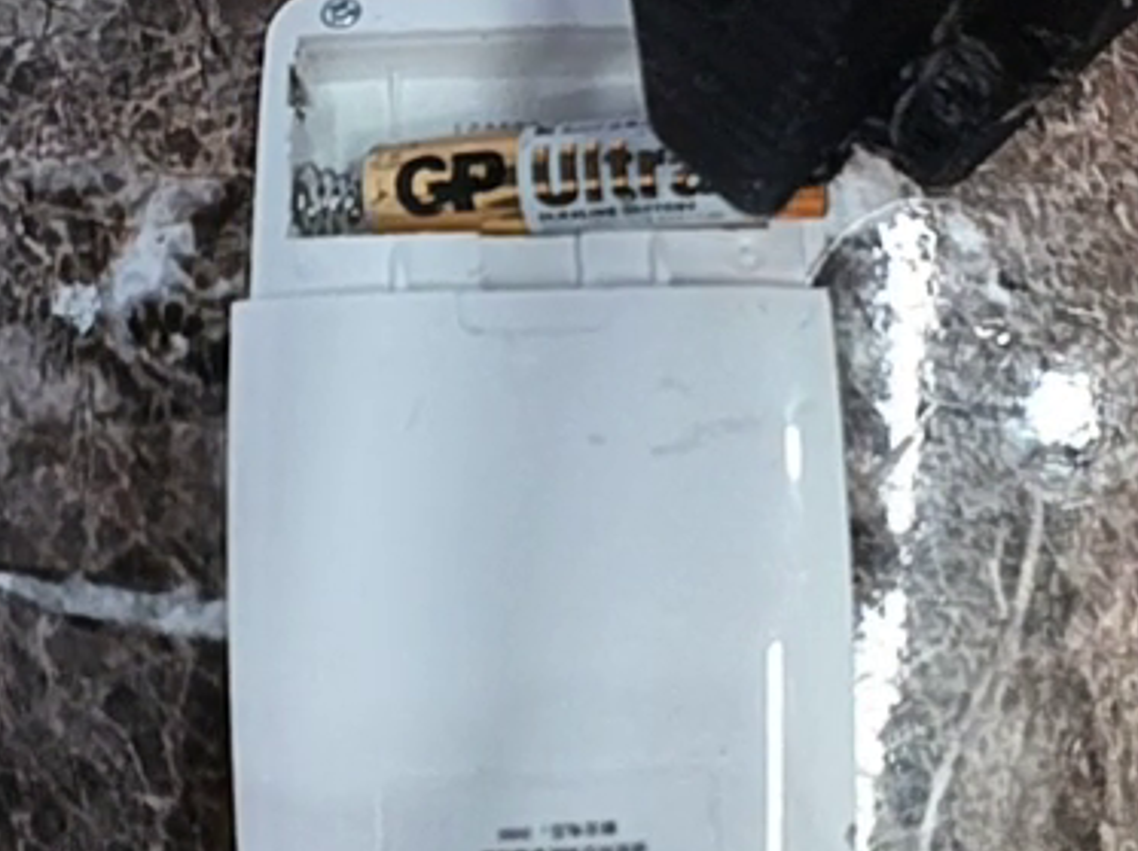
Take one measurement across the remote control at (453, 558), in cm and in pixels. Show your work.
Physical size: about 5.3 cm
Endpoints: (226, 560), (849, 557)
Size in pixels = sqrt((849 - 226)^2 + (560 - 557)^2) = 623 px
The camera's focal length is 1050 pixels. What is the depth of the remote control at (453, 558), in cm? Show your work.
Depth = focal length * physical size / size in pixels = 1050 * 5.3 / 623 = 8.9 cm
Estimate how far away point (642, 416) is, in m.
0.089
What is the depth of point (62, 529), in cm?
10.3
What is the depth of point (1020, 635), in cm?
10.3
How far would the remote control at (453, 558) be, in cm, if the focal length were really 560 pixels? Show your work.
Depth = focal length * physical size / size in pixels = 560 * 5.3 / 623 = 4.8 cm
